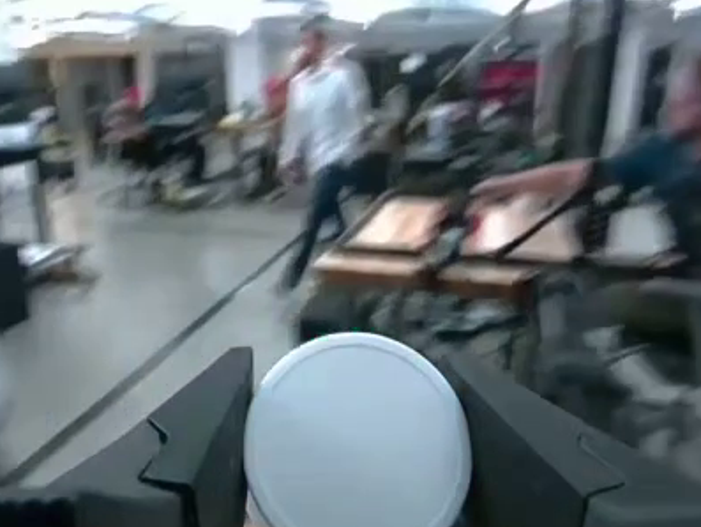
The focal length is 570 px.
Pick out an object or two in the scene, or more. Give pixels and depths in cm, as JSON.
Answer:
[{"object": "round cap", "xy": [355, 455], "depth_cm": 8.6}]

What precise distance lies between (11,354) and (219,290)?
1367mm

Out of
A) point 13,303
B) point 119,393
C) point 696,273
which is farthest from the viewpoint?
point 13,303

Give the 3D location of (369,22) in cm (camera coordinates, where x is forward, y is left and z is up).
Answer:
(499.4, -15.4, 206.6)

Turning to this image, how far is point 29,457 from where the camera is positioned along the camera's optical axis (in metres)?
2.133

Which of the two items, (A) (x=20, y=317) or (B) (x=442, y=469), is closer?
(B) (x=442, y=469)

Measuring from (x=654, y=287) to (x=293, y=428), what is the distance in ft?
6.239

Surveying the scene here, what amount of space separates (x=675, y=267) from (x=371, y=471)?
188.8 cm

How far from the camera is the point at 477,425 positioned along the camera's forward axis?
89 mm

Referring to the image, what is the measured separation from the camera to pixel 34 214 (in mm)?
4293

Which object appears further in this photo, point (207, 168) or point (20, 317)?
point (207, 168)

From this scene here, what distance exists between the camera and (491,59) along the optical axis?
3360 millimetres

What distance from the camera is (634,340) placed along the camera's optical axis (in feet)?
6.557

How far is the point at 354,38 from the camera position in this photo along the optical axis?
16.232ft

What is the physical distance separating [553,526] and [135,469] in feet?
0.162

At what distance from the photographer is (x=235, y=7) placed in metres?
5.084

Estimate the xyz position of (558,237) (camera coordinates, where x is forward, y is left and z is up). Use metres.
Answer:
(1.875, -0.656, 0.080)

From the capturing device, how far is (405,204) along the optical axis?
259.6cm
